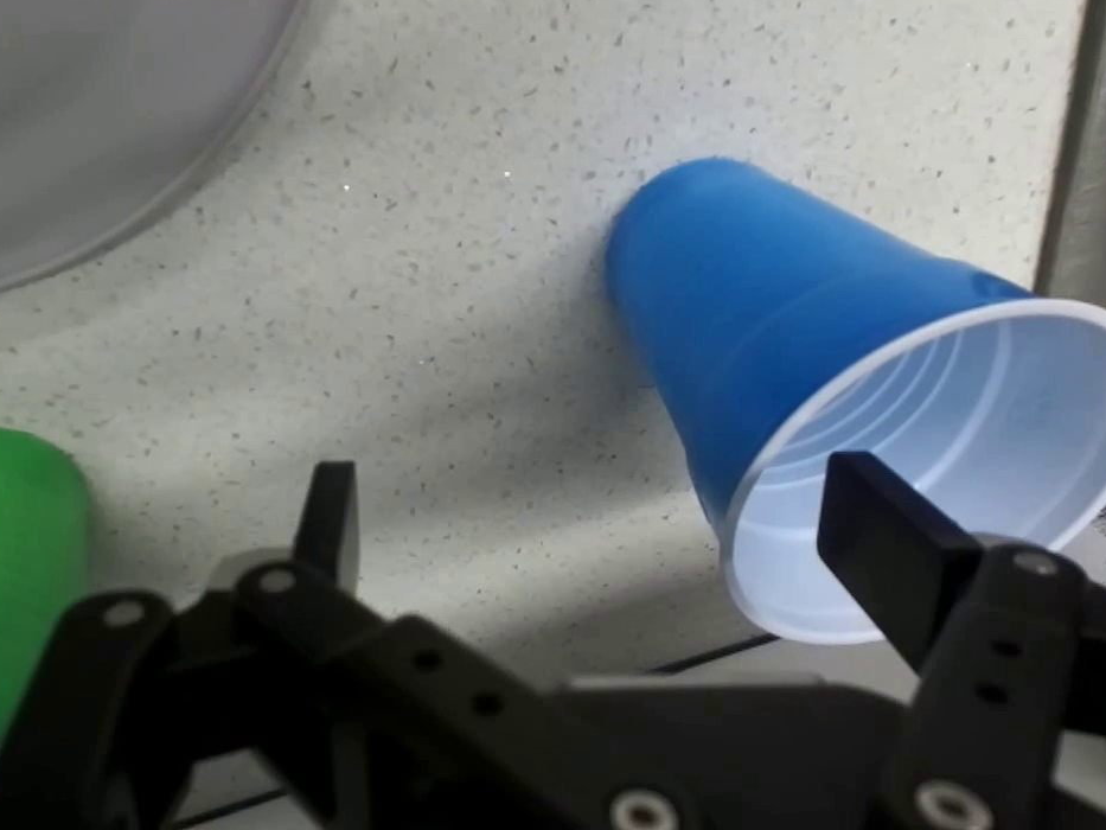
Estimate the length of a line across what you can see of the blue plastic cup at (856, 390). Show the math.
Actual span ≈ 8.7 cm
Edges: (761, 625), (915, 247)
Span in the image = √((915 − 761)² + (625 − 247)²) = 408 px
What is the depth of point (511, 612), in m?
0.357
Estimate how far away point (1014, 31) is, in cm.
25.1
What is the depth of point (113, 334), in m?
0.256
